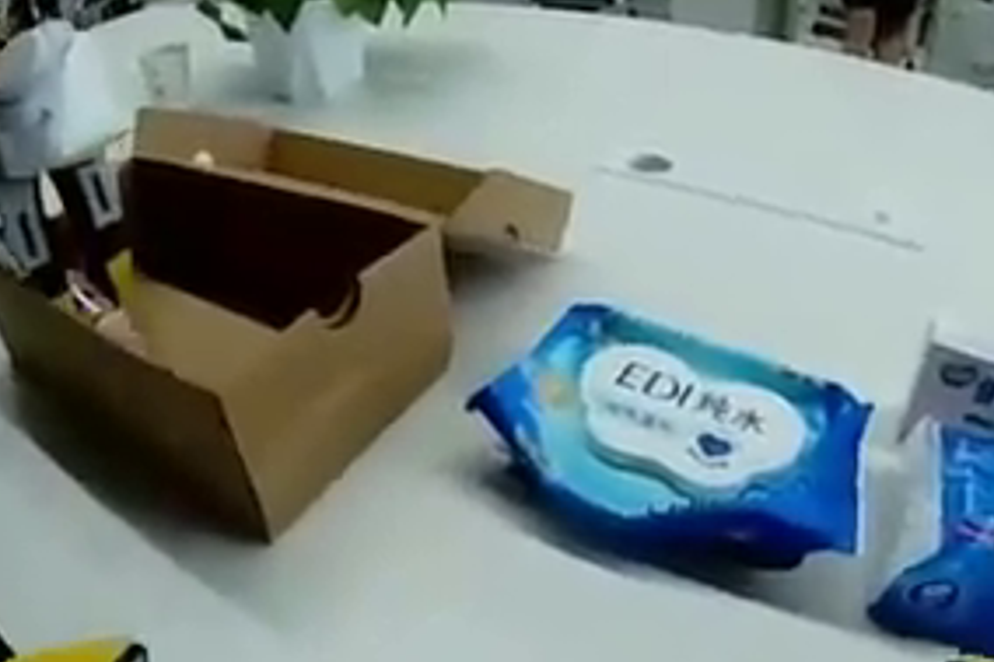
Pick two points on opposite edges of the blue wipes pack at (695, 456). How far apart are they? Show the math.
Physical size: about 17.4 cm
Endpoints: (483, 385), (858, 511)
Size in pixels = sqrt((858 - 483)^2 + (511 - 385)^2) = 396 px
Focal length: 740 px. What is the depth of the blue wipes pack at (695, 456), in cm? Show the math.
Distance from the camera = focal length * physical size / size in pixels = 740 * 17.4 / 396 = 32.5 cm
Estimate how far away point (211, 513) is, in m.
0.33
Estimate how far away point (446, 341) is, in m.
0.41
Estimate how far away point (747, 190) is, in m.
0.62
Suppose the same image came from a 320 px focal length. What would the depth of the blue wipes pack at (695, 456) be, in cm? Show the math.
Distance from the camera = focal length * physical size / size in pixels = 320 * 17.4 / 396 = 14.1 cm
